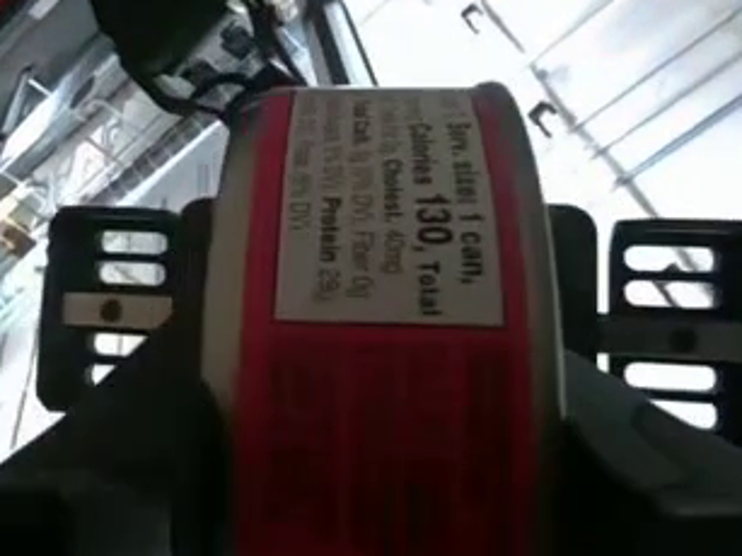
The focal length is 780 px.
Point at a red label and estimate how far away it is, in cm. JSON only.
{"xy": [383, 426], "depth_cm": 7.4}
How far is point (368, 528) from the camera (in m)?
0.07
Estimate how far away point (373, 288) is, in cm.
8.0
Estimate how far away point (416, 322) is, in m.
0.08
